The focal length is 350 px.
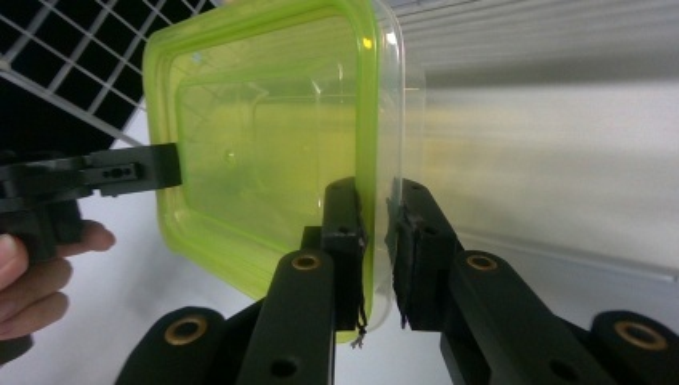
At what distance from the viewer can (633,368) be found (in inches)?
1.97

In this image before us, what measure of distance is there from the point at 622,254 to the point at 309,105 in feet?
0.434

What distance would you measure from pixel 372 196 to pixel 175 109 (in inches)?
5.94

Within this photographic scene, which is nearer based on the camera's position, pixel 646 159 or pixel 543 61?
pixel 646 159

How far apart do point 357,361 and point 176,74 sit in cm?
17.9

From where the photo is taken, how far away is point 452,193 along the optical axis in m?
0.169

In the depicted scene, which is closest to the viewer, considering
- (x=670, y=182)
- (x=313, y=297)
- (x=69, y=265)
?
(x=313, y=297)

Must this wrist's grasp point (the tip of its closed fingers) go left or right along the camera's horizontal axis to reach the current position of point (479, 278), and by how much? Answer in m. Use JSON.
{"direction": "right", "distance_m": 0.018}

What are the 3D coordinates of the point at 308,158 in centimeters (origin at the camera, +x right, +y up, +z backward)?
(-1.4, 1.5, -15.8)

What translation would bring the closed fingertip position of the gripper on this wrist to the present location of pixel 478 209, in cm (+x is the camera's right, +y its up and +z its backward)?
(5.5, -0.1, -4.7)

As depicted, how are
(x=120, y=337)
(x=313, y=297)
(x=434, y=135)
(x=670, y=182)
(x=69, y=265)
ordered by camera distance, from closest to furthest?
(x=313, y=297) < (x=670, y=182) < (x=434, y=135) < (x=69, y=265) < (x=120, y=337)

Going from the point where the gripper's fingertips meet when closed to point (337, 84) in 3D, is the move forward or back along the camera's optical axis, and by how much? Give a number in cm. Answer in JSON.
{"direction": "forward", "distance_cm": 2.2}

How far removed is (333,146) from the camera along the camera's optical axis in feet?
0.466

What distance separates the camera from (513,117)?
0.169m

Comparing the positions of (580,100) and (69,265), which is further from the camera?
(69,265)

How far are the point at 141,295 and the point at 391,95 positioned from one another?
0.951ft

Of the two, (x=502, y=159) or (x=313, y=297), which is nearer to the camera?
(x=313, y=297)

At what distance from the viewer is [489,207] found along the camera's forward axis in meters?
0.157

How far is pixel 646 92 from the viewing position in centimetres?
14.3

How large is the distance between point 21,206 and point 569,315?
0.792 ft

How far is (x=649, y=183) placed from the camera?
0.129m

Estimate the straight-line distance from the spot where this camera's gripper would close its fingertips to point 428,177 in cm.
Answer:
7.9

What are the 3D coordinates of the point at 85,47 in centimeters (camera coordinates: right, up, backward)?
(-18.5, 10.6, -25.2)

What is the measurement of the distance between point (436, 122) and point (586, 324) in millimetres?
115

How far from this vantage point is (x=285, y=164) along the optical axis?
16.7cm

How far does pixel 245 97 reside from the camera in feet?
0.566

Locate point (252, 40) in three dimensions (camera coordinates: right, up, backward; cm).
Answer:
(-4.1, 7.1, -16.4)
